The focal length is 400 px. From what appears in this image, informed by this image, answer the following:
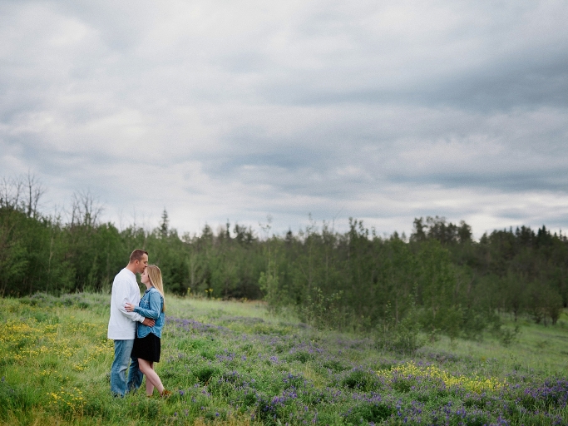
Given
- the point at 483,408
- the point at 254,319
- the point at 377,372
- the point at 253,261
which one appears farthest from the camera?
the point at 253,261

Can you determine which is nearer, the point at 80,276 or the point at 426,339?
the point at 426,339

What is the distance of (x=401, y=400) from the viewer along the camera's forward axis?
701cm

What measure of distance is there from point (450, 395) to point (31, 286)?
2088 centimetres

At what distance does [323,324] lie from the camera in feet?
52.2

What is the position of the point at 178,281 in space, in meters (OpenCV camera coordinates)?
(-8.42, 5.48, 32.06)

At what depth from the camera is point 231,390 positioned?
7230 millimetres

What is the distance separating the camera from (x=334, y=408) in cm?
676

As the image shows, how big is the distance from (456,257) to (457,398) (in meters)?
49.1

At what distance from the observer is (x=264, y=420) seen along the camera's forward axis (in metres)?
6.29

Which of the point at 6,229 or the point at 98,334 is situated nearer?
the point at 98,334

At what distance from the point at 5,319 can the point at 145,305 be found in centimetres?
783

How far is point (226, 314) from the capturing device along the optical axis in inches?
732

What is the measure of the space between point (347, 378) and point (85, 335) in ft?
22.9

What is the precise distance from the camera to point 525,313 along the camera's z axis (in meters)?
40.7

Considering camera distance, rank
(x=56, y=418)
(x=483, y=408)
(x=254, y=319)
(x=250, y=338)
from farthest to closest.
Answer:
(x=254, y=319)
(x=250, y=338)
(x=483, y=408)
(x=56, y=418)

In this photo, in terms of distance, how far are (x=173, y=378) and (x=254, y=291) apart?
30760 millimetres

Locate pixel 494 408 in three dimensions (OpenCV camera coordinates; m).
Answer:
(3.57, 3.33, 6.88)

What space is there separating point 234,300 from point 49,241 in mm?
15226

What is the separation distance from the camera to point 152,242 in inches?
1144

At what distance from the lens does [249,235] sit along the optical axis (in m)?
68.0

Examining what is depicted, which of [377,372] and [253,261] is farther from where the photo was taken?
[253,261]

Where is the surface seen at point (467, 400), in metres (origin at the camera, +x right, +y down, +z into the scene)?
(3.27, 3.34, 7.21)
